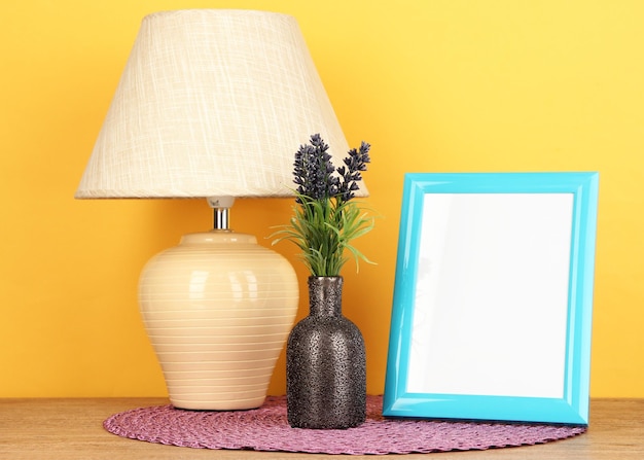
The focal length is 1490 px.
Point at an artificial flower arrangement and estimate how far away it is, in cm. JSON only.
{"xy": [326, 208], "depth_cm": 118.1}
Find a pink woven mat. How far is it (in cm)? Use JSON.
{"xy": [322, 441], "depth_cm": 111.1}
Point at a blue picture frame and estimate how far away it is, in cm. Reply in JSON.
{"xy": [516, 322], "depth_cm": 120.5}
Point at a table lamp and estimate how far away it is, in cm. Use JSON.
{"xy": [217, 154], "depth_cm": 120.5}
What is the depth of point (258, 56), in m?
1.25
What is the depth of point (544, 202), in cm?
122.6
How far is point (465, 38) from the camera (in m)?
1.39
